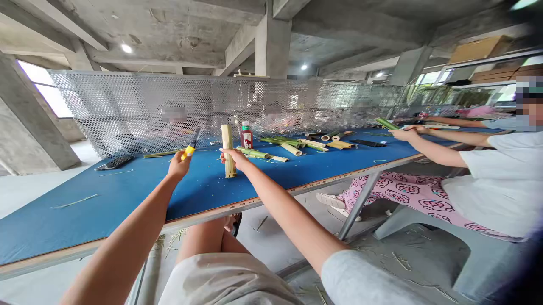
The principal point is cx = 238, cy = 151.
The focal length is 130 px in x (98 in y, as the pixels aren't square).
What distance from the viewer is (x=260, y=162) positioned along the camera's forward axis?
0.587 meters

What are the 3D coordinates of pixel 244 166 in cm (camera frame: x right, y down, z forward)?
(1.8, 5.8, 40.3)

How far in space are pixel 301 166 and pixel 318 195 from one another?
4.095 ft

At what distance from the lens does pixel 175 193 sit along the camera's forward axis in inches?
14.82

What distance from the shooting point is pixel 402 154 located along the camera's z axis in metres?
0.643

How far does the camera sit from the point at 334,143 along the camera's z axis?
0.788 m

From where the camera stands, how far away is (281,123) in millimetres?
1539

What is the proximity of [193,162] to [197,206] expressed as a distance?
0.338 m

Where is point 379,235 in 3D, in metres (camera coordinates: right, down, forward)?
(1.091, 0.860, 1.045)

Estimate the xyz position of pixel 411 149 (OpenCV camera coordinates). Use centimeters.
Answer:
(91.5, -1.4, 71.5)

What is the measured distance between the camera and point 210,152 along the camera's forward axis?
0.770m

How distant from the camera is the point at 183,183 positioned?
435 millimetres

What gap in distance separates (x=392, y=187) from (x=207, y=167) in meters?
1.202

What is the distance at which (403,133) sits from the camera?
83.0 cm

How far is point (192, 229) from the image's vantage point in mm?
426
